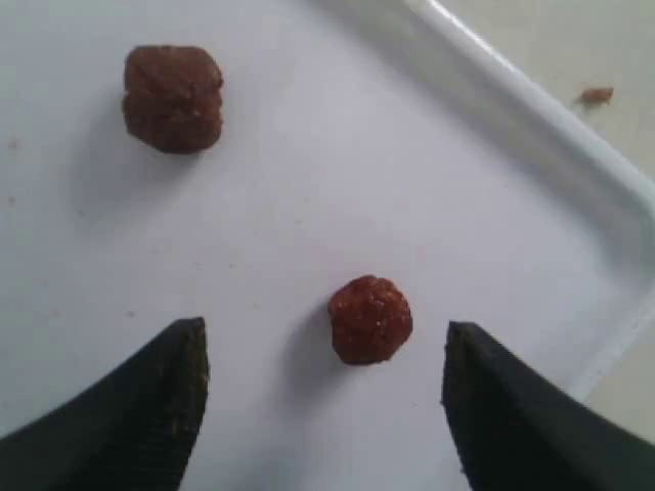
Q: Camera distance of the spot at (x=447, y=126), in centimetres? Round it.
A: 15 cm
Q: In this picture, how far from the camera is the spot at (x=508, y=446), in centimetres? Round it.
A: 9 cm
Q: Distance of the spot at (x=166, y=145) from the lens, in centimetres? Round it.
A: 13 cm
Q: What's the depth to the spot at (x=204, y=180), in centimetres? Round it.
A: 15 cm
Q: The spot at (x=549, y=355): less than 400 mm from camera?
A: yes
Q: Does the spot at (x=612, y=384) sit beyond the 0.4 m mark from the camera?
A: no
